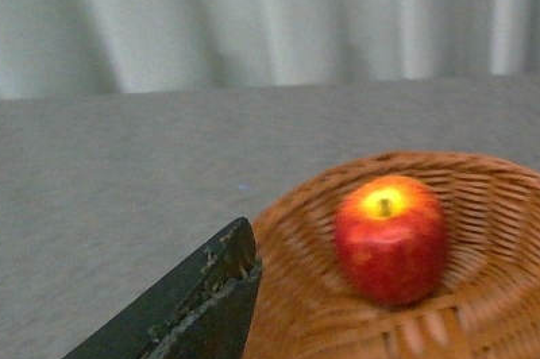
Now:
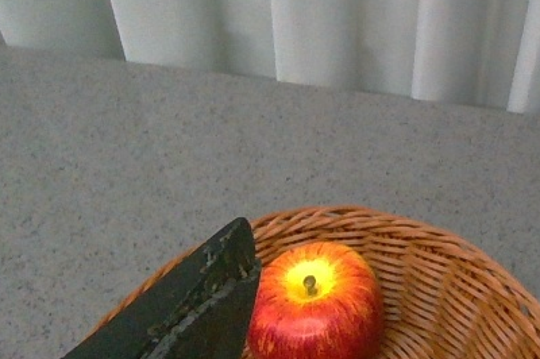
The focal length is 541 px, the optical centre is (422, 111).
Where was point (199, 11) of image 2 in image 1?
[193, 34]
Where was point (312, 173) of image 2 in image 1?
[336, 152]
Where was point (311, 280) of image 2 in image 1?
[385, 201]
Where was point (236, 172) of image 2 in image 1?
[267, 163]
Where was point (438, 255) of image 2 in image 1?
[478, 174]
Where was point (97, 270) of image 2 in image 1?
[168, 261]
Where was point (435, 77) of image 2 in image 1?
[422, 56]
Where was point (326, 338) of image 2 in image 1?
[412, 238]
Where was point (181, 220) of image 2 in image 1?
[231, 209]
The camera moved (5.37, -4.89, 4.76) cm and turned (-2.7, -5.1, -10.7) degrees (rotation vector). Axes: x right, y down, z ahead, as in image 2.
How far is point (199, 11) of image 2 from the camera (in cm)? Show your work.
Match in image 1: (193, 34)
Lens distortion: small
Corrected for the turn = (193, 34) rotated by (2.7, 5.1, 10.7) degrees = (266, -25)
Disparity in x = 266 - 199 = 67 px
Pixels from centre = 266 - 422 = -156 px
Depth = (focal length · move right - pixels from centre · move ahead) / disparity = (541 · 5.37 - (-156) · 4.76) / 67 = (2905.17 - (-742.56)) / 67 = 3647.73 / 67 = 54.4 cm
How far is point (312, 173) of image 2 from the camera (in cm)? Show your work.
Match in image 1: (336, 152)
Lens distortion: small
Corrected for the turn = (336, 152) rotated by (2.7, 5.1, 10.7) degrees = (381, 114)
Disparity in x = 381 - 312 = 69 px
Pixels from centre = 381 - 422 = -41 px
Depth = (focal length · move right - pixels from centre · move ahead) / disparity = (541 · 5.37 - (-41) · 4.76) / 69 = (2905.17 - (-195.16)) / 69 = 3100.33 / 69 = 44.9 cm
